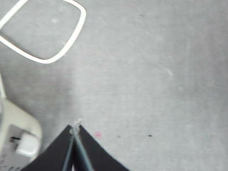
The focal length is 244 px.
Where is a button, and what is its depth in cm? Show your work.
Location: (27, 144)
Endpoints: (18, 141), (38, 149)
Span in the image = √((38 - 18)² + (149 - 141)²) = 22 px
Physical span ≈ 2.8 cm
Depth = focal length × physical span / span in the image = 244 × 2.8 / 22 = 31.1 cm
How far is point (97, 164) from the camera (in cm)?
8.8
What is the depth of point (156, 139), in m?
0.422
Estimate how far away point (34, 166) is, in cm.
8.5
